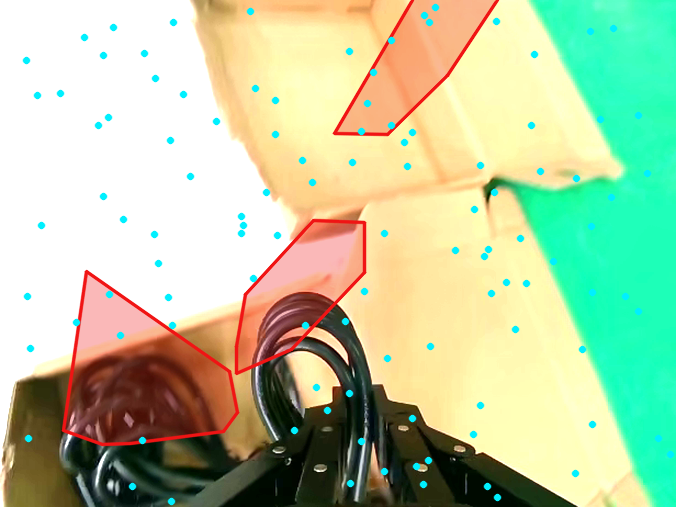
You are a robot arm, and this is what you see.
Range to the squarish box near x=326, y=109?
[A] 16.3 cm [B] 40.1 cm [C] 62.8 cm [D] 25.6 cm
B
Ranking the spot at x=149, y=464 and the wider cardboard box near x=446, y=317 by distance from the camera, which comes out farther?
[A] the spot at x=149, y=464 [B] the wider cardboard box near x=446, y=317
B
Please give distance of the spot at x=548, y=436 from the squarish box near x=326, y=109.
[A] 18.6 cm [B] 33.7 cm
B
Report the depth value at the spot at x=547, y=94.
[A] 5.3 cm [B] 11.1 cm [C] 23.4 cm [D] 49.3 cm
D
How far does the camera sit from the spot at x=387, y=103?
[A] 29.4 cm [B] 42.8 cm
B
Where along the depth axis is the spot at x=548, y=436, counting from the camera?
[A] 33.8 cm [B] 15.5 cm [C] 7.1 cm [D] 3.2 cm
A
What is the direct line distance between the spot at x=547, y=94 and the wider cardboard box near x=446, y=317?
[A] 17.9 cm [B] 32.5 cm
B
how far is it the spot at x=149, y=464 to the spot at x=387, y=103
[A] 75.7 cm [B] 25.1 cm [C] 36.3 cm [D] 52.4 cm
C
